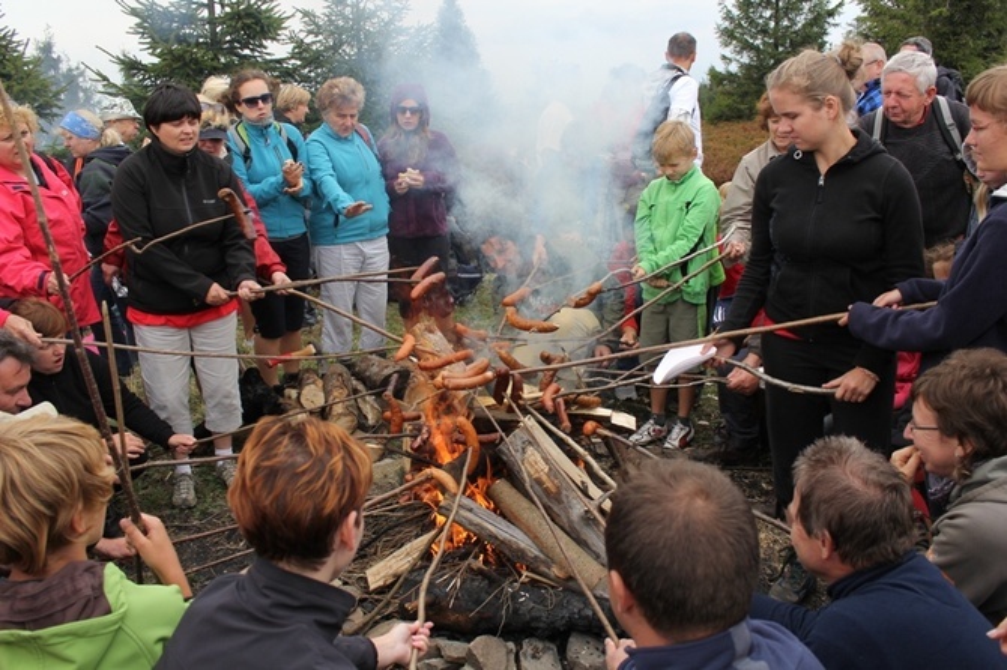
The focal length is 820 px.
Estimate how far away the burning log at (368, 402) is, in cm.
546.5
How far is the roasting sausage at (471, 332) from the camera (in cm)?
457.8
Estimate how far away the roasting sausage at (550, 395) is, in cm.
370.8
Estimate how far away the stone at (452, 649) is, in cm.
321.7
